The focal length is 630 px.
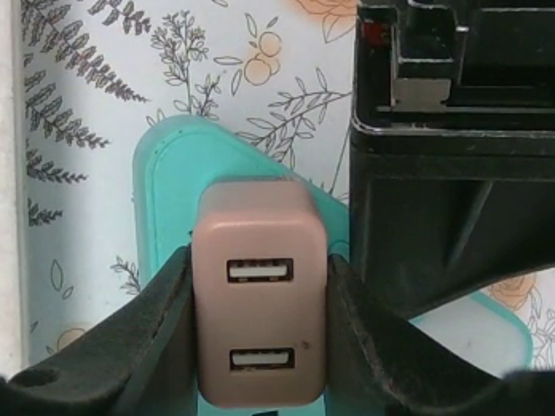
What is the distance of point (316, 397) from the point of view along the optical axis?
5.01 inches

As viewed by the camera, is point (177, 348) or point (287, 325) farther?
point (287, 325)

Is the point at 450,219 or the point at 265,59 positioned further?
the point at 265,59

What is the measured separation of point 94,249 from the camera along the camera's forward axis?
0.193m

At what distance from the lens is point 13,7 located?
153 millimetres

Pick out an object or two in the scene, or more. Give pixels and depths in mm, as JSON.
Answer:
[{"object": "brownish-pink plug", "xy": [259, 316], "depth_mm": 121}]

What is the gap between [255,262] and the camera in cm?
12.0

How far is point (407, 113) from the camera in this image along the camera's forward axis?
0.106 meters

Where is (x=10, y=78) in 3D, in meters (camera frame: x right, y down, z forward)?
(-0.066, -0.032, 0.153)

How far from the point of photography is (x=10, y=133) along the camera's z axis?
0.505ft

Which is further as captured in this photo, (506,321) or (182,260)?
(506,321)

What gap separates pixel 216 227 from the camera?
118 millimetres

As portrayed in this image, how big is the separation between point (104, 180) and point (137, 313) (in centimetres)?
10.0

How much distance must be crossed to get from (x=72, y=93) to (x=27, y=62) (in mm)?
15

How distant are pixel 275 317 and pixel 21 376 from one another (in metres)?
0.056

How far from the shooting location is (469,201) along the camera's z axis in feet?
0.420

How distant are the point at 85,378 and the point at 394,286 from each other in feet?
0.308

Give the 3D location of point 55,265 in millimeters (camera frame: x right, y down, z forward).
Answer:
(-67, 17, 189)
